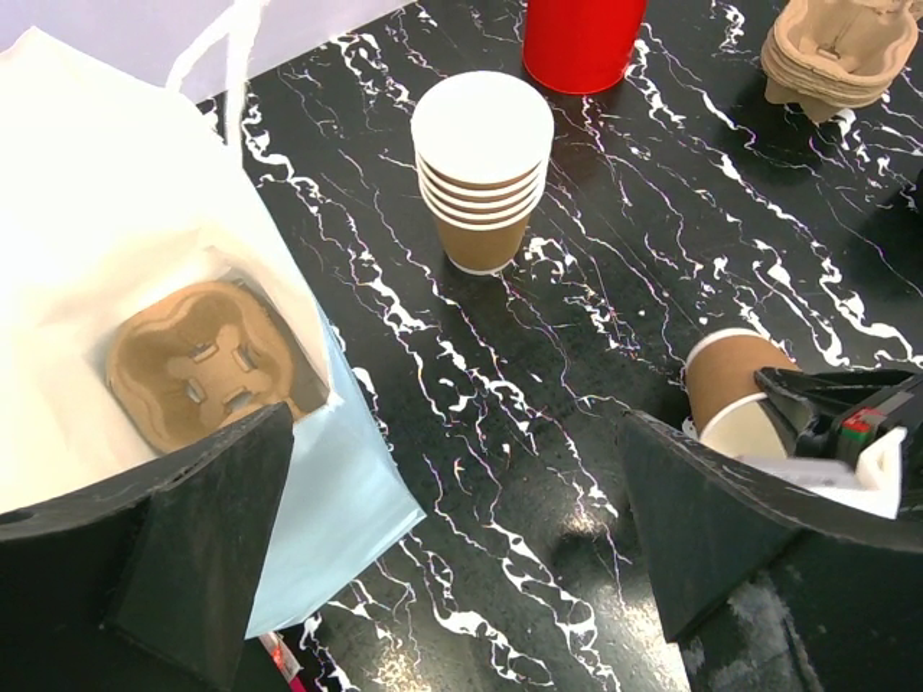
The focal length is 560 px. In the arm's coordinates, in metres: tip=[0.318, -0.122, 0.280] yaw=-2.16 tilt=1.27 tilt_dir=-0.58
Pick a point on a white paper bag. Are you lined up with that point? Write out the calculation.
White paper bag: at (130, 208)
Spot straight below the gripper: (472, 528)
Offset right in the image ~ -0.175 m
Offset up in the image ~ 0.140 m
Image right, in the arm's axes = (cos(yaw), sin(yaw)) = (cos(-2.16), sin(-2.16)) = (-0.556, -0.831)
Image up, in the arm's axes = (-sin(yaw), cos(yaw)) = (0.831, -0.556)
Move = offset right * image right + offset up * image up = -0.175 * (-0.556, -0.831) + 0.140 * (0.831, -0.556) = (0.214, 0.068) m
New position = tip + move = (0.318, -0.122) + (0.214, 0.068) = (0.532, -0.054) m
Length of the move = sqrt(0.214**2 + 0.068**2) = 0.225 m
Lined up (within 0.02 m)? 0.225 >= 0.02, so no
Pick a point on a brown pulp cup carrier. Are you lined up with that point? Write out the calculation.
Brown pulp cup carrier: at (199, 359)
Spot straight below the gripper: (472, 528)
Offset right in the image ~ -0.196 m
Offset up in the image ~ 0.110 m
Image right, in the arm's axes = (cos(yaw), sin(yaw)) = (cos(-2.16), sin(-2.16)) = (-0.556, -0.831)
Image up, in the arm's axes = (-sin(yaw), cos(yaw)) = (0.831, -0.556)
Move = offset right * image right + offset up * image up = -0.196 * (-0.556, -0.831) + 0.110 * (0.831, -0.556) = (0.200, 0.102) m
New position = tip + move = (0.318, -0.122) + (0.200, 0.102) = (0.518, -0.020) m
Length of the move = sqrt(0.200**2 + 0.102**2) = 0.225 m
Lined up (within 0.02 m)? 0.225 >= 0.02, so no
